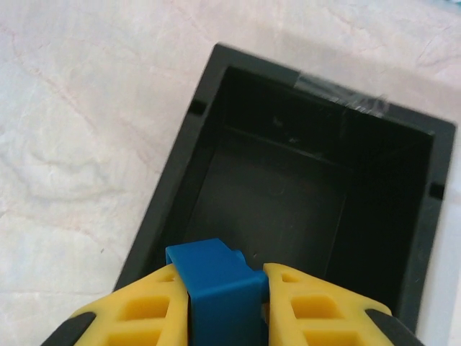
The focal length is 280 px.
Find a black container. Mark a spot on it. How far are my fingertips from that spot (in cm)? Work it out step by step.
Where the fingertips would meet: at (228, 281), depth: about 9.3 cm
Black container: at (318, 176), depth: about 19.8 cm
Ahead = object depth - fingertip depth = 19.8 - 9.3 = 10.5 cm
Right of the fingertips: about 6.3 cm
Down from the fingertips: about -3.3 cm
Straight-line distance = sqrt(ahead^2 + right^2 + down^2) = sqrt(10.5^2 + 6.3^2 + (-3.3)^2) = 12.7 cm
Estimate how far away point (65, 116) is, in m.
0.20
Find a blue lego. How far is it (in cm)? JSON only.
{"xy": [227, 292], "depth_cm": 6.9}
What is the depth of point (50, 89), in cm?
20.8
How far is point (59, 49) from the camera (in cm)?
21.5
